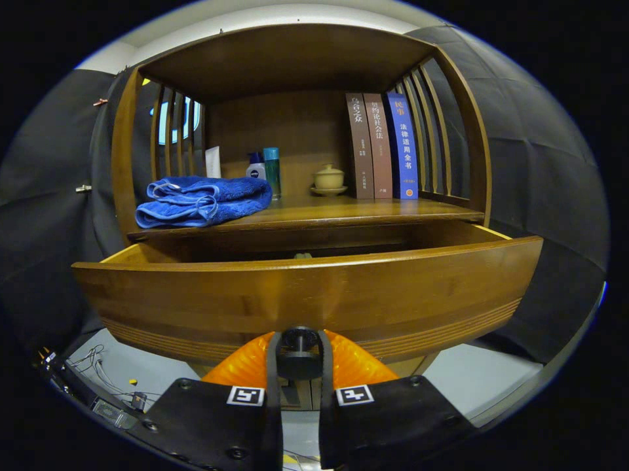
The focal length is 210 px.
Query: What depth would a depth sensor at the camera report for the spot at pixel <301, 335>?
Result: 129mm.
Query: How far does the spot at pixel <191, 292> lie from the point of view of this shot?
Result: 134mm.
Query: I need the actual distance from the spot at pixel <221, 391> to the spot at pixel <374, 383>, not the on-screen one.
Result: 66mm.
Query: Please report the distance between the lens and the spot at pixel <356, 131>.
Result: 363mm.
